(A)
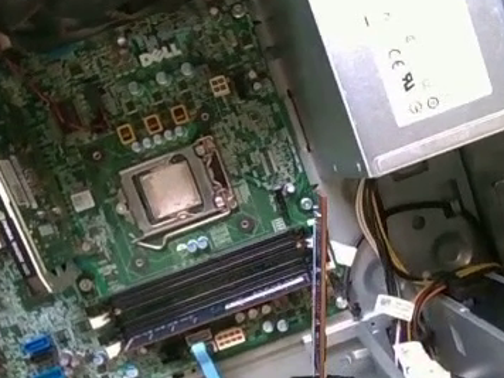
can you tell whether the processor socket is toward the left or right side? left
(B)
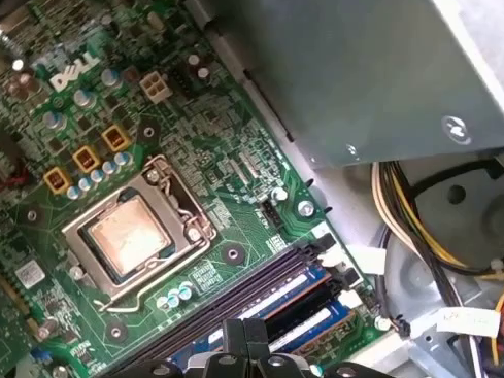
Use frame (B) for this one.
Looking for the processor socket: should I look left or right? left
